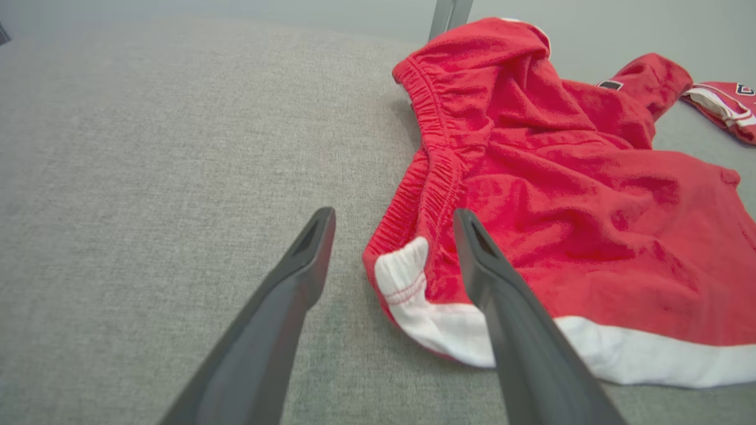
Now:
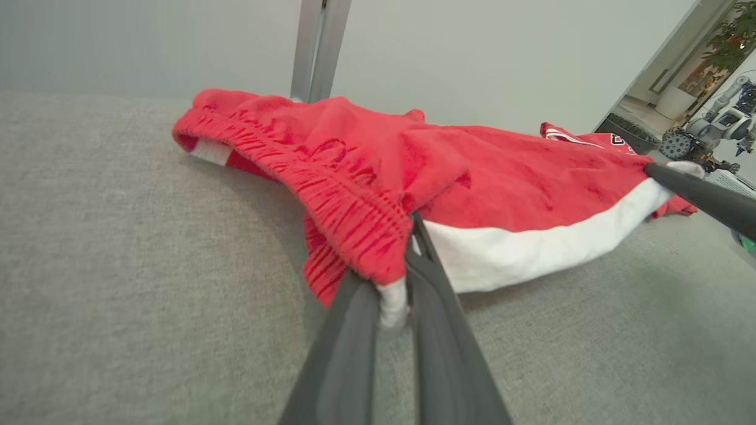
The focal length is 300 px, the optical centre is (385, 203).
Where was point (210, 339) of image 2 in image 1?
[391, 99]
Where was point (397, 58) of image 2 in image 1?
[519, 19]
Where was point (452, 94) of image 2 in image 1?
[573, 54]
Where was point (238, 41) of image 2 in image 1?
[391, 10]
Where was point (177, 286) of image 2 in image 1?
[377, 83]
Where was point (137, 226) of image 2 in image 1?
[358, 66]
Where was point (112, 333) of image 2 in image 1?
[354, 90]
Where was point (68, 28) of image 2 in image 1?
[287, 5]
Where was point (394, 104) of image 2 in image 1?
hidden
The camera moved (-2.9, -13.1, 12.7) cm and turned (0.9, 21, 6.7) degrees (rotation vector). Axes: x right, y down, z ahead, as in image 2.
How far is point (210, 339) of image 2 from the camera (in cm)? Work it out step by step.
In image 1: (391, 99)
Lens distortion: small
With the camera's turn undone = (391, 99) rotated by (-0.9, -21, -6.7) degrees = (264, 104)
Shift in y = 104 − 339 = -235 px
Pixels from centre = 104 − 203 = -99 px
Depth = (focal length × move down − pixels from centre × move ahead) / shift = (300 × (-13.1) − (-99) × 12.7) / (-235) = (-3930 − (-1257.3)) / (-235) = -2672.7 / (-235) = 11.4 cm
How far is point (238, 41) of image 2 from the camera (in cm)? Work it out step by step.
In image 1: (391, 10)
Lens distortion: small
With the camera's turn undone = (391, 10) rotated by (-0.9, -21, -6.7) degrees = (253, 9)
Shift in y = 9 − 41 = -32 px
Pixels from centre = 9 − 203 = -194 px
Depth = (focal length × move down − pixels from centre × move ahead) / shift = (300 × (-13.1) − (-194) × 12.7) / (-32) = (-3930 − (-2463.8)) / (-32) = -1466.2 / (-32) = 45.8 cm
